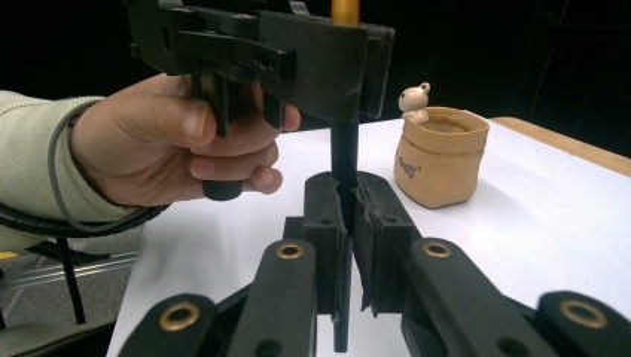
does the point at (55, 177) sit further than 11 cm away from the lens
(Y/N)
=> Y
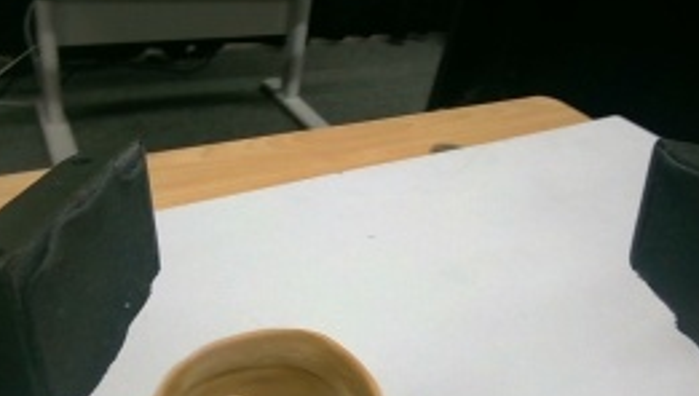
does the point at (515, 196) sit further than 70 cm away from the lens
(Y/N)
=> N
